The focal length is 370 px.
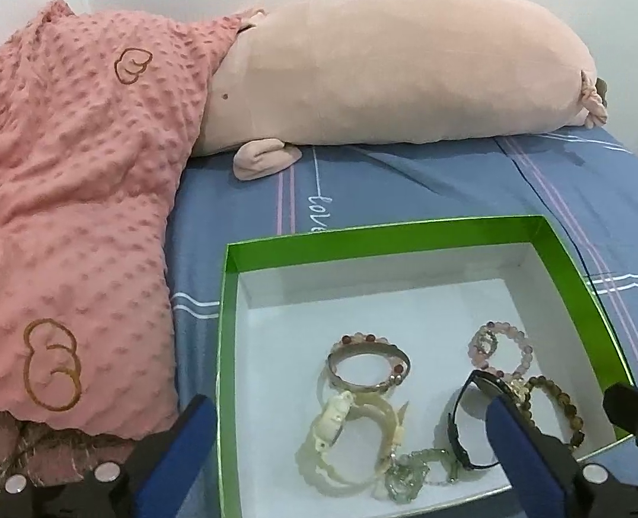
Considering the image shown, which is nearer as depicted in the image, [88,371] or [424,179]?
[88,371]

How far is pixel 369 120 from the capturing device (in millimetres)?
416

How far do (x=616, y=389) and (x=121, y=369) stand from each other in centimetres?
26.9

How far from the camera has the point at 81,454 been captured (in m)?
0.19

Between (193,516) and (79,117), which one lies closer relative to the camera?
(193,516)

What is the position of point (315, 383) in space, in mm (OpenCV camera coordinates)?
(-3, 95, 268)

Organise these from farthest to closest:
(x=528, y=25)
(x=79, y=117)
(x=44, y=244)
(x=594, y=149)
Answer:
(x=594, y=149) > (x=528, y=25) > (x=79, y=117) > (x=44, y=244)

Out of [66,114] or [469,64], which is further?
[469,64]

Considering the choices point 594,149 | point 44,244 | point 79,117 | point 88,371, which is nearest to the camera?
point 88,371

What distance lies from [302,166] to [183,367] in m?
0.28

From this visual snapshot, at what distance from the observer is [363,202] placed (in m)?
0.40

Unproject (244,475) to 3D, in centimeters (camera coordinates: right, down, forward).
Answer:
(-5.4, 14.4, 21.2)

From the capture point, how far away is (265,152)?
0.42 m

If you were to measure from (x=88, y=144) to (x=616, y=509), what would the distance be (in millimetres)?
406

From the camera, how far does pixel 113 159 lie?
29.7 cm

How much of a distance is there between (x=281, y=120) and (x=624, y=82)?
2.899ft

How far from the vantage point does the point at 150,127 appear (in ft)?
1.08

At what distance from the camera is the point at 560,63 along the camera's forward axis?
38.0 centimetres

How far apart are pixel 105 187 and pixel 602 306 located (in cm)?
50.8

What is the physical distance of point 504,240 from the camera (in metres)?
0.29

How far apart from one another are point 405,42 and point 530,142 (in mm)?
264

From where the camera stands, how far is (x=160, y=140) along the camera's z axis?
341 millimetres

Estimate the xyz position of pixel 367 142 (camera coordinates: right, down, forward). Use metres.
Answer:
(0.061, -0.151, 0.452)
